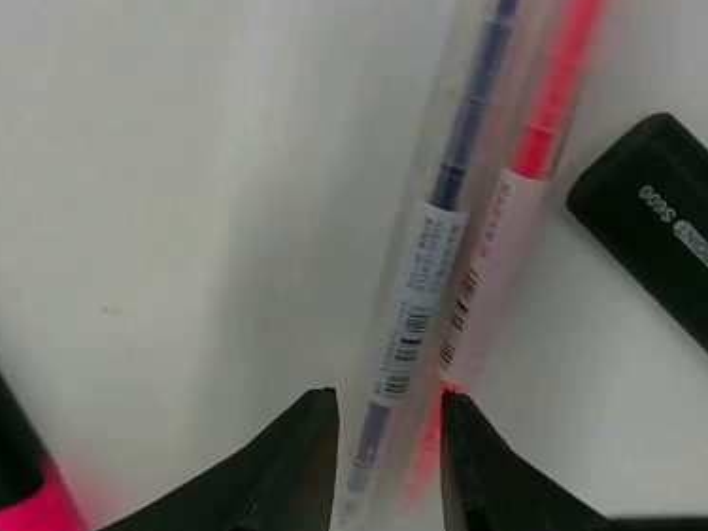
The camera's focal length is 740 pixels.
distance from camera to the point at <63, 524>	19.8 cm
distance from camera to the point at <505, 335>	15.6 cm
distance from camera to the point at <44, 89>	14.5 cm
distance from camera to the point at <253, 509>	8.7 cm
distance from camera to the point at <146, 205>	15.4 cm
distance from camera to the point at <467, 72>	13.1 cm
